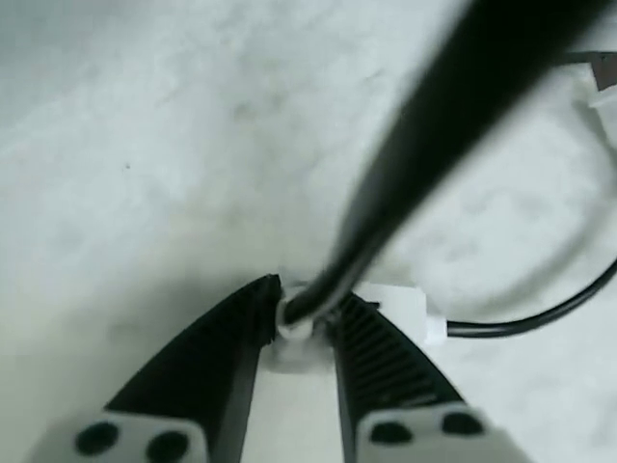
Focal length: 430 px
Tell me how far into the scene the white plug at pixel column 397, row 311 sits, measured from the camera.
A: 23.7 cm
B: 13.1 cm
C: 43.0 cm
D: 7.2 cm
B
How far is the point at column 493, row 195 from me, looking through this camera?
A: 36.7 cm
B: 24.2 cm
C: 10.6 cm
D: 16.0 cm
D
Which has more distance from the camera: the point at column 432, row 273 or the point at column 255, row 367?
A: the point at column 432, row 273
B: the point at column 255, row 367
A
